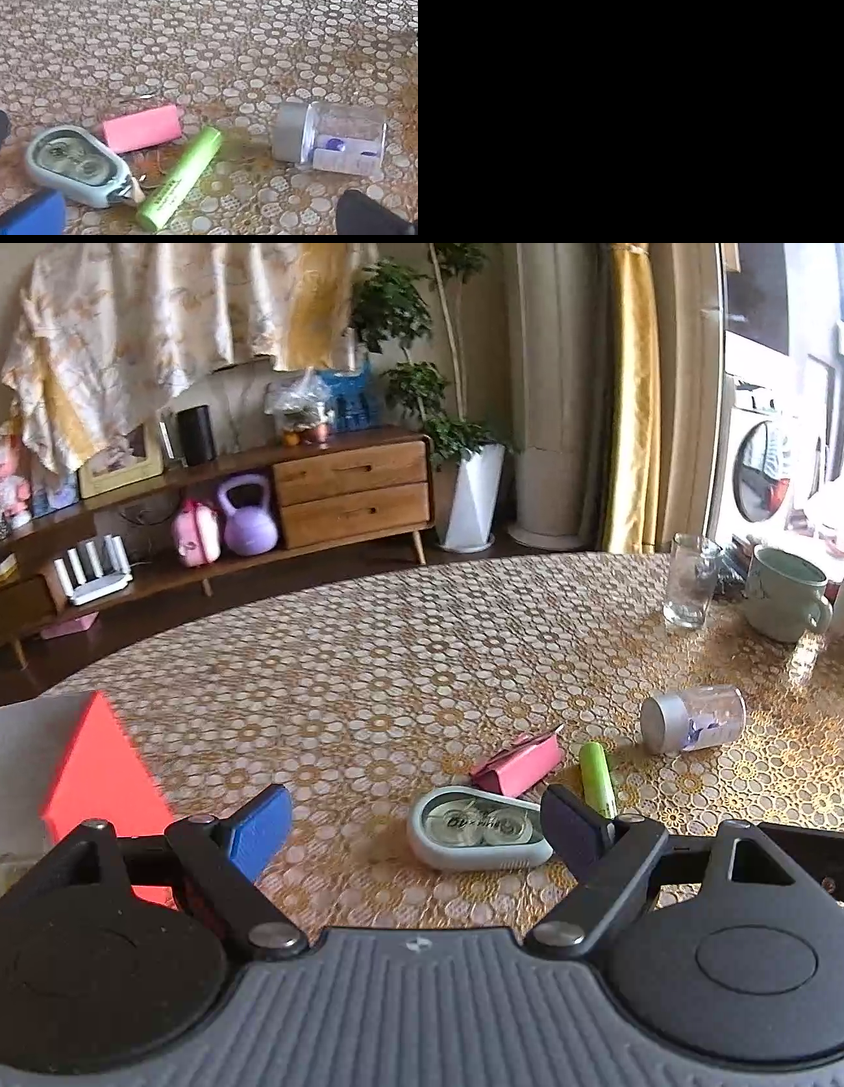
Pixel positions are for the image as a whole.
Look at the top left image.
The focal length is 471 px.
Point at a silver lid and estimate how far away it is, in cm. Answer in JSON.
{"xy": [291, 133], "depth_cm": 27.4}
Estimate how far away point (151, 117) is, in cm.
30.9
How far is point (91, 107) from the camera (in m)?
0.36
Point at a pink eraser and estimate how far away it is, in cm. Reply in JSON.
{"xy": [142, 128], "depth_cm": 30.8}
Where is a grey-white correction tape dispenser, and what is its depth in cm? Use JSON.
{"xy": [78, 165], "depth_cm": 29.4}
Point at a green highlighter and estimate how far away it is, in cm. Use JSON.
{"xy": [182, 176], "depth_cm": 27.6}
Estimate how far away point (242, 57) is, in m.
0.40
